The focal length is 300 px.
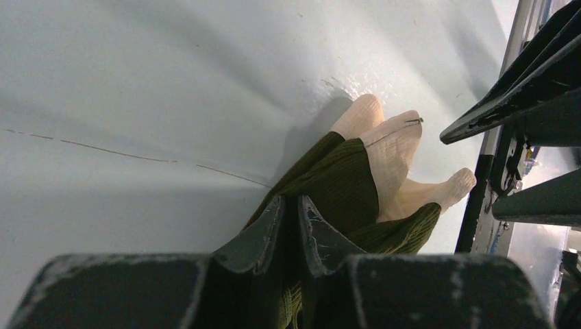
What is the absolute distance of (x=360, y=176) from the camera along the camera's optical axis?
0.158 m

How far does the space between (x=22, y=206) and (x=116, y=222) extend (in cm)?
2.7

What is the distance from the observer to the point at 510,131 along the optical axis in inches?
13.68

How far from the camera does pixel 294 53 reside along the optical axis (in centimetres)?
15.4

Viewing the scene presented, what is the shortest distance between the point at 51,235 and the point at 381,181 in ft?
0.481

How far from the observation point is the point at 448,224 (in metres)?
0.285

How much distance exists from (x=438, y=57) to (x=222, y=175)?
21.3 cm

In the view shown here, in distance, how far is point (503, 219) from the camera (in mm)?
157

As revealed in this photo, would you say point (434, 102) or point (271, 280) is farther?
point (434, 102)

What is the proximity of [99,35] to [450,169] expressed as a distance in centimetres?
28.4

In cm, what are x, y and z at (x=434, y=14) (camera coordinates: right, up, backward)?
(11.5, 12.2, -23.8)

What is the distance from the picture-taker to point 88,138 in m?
0.101

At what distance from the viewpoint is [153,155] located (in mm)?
115

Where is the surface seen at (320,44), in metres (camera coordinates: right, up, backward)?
(0.016, 0.067, -0.164)

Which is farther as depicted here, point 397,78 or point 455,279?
point 397,78

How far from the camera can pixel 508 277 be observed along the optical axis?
33mm

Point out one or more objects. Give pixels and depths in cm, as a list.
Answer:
- cloth (342,181): 15.4 cm

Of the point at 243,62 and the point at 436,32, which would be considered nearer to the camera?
the point at 243,62
